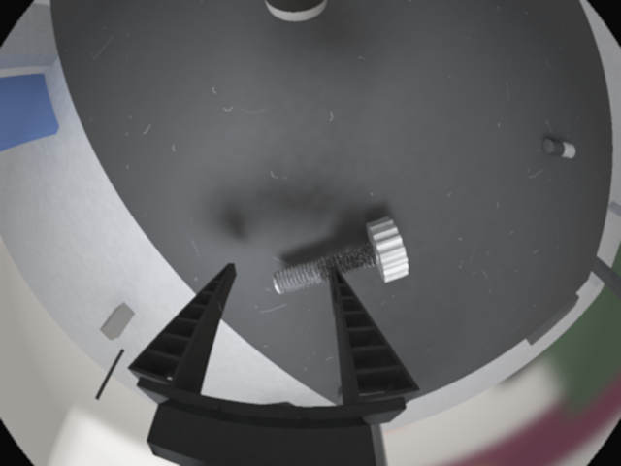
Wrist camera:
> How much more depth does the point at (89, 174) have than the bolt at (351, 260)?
Roughly 62.0 cm.
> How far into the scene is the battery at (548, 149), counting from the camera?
Roughly 13.0 cm.
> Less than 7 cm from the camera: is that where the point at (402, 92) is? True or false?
False.
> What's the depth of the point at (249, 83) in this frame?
Roughly 13.2 cm.
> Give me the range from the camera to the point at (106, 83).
Roughly 11.4 cm.
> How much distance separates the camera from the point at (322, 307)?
Roughly 22.7 cm.
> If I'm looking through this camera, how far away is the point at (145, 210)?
Roughly 17.5 cm.
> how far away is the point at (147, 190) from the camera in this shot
Roughly 16.7 cm.
